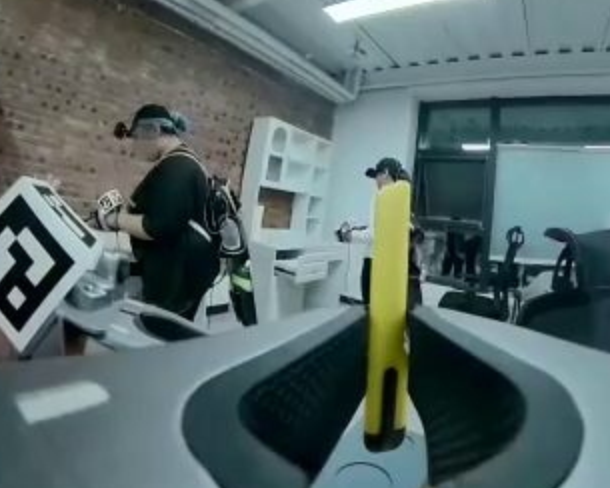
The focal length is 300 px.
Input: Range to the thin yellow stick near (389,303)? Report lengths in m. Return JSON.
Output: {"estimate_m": 0.11}
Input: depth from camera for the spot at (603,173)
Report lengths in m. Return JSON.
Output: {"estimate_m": 1.93}
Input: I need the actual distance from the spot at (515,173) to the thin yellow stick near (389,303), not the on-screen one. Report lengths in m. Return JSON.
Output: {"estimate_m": 3.29}
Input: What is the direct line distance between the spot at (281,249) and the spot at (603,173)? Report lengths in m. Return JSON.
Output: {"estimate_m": 3.15}
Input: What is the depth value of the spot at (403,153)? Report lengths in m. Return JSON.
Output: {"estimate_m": 3.13}
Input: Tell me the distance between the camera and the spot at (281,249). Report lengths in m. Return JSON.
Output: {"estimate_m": 2.65}
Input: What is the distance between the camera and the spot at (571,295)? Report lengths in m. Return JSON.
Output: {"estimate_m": 0.54}
